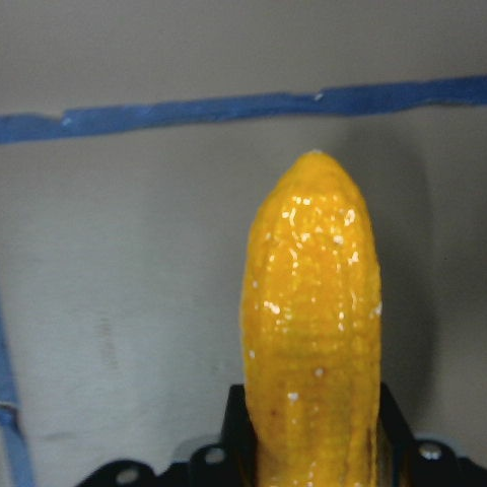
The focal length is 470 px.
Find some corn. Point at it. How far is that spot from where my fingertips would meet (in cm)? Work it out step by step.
Where the fingertips would meet: at (308, 416), depth ≈ 16.0 cm
Corn: at (309, 319), depth ≈ 12.9 cm
Forward = object depth − fingertip depth = 12.9 − 16.0 = -3.1 cm
Right of the fingertips ≈ -0.2 cm
Down from the fingertips ≈ -3.8 cm
Distance = √(forward² + right² + down²) = √((-3.1)² + (-0.2)² + (-3.8)²) = 4.9 cm
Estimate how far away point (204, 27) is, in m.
0.15
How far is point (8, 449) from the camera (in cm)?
18.6
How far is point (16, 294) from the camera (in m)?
0.17
